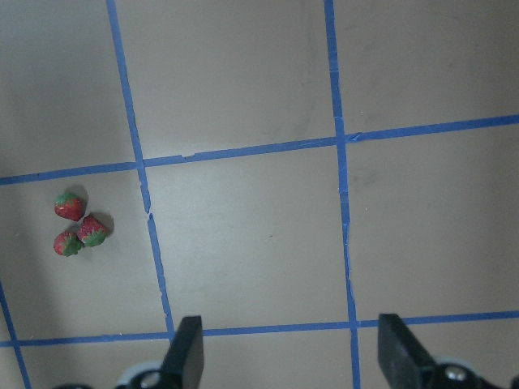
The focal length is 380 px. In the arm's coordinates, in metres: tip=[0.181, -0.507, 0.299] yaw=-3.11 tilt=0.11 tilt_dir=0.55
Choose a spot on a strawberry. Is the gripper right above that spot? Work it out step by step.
Strawberry: pixel (69, 207)
Spot straight below the gripper: (296, 204)
Offset right in the image ≈ -0.275 m
Offset up in the image ≈ 0.004 m
Image right, in the arm's axes = (cos(yaw), sin(yaw)) = (cos(-3.11), sin(-3.11)) = (-1.000, -0.032)
Image up, in the arm's axes = (-sin(yaw), cos(yaw)) = (0.032, -1.000)
Move = offset right × image right + offset up × image up = -0.275 × (-1.000, -0.032) + 0.004 × (0.032, -1.000) = (0.275, 0.005) m
Goal = tip + move = (0.181, -0.507) + (0.275, 0.005) = (0.456, -0.502) m
Distance to move = √(0.275² + 0.005²) = 0.275 m
Lined up (within 0.02 m)? 0.275 ≥ 0.02, so no
